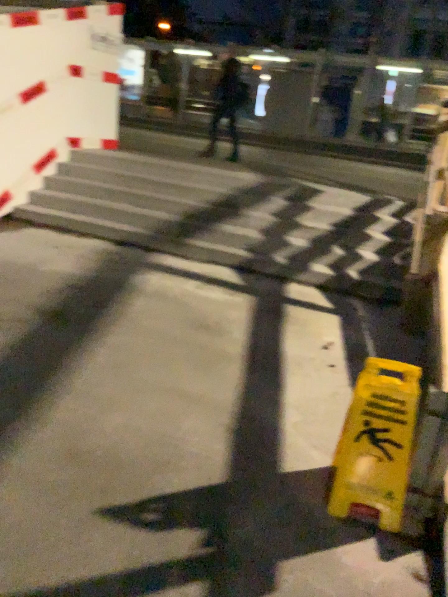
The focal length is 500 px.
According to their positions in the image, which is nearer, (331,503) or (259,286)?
(331,503)

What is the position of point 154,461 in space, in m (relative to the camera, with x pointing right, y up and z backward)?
(-0.30, -0.73, -2.16)

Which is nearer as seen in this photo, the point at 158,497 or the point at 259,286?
the point at 158,497

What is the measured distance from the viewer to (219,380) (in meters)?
2.98

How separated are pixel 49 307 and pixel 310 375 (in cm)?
195

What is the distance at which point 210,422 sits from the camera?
253 centimetres

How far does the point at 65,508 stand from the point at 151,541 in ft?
1.16

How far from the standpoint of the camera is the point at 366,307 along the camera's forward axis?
4.61m

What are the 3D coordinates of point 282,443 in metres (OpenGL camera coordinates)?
(0.29, -0.74, -2.44)

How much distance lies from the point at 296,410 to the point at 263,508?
833mm

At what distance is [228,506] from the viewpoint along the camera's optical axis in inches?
77.4

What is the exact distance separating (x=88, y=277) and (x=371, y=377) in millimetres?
3090

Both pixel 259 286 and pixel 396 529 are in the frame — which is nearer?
pixel 396 529

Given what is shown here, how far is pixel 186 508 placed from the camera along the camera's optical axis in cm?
192

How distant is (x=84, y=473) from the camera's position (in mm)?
2045

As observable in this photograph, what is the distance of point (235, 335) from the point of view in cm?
366

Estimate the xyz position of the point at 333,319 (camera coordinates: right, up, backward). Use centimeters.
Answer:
(93, -23, -423)

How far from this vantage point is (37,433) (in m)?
2.25

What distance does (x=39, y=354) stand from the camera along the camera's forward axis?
2963 millimetres

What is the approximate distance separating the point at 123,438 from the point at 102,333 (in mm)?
1201

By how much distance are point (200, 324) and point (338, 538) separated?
2113 millimetres
